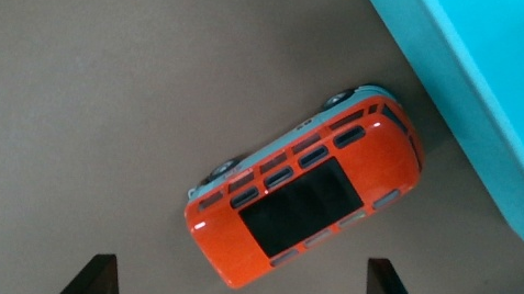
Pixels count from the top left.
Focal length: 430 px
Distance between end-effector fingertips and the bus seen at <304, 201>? around 0.041 metres
